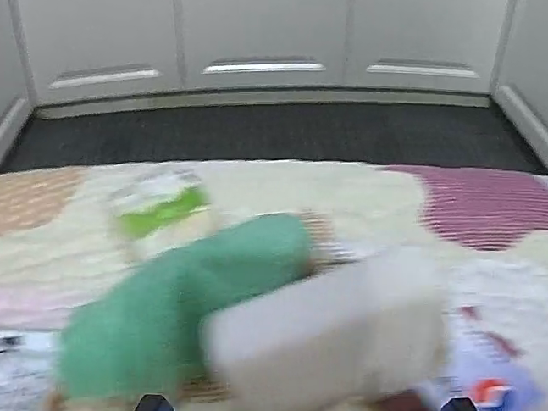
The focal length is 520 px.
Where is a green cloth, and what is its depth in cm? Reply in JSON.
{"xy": [178, 314], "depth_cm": 21.4}
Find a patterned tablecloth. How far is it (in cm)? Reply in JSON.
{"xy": [491, 272], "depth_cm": 29.4}
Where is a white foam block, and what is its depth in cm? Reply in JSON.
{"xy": [326, 336], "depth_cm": 18.0}
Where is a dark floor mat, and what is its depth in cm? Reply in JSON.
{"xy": [271, 136], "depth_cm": 133.1}
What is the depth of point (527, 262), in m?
0.30
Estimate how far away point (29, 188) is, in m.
0.33
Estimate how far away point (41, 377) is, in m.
0.20
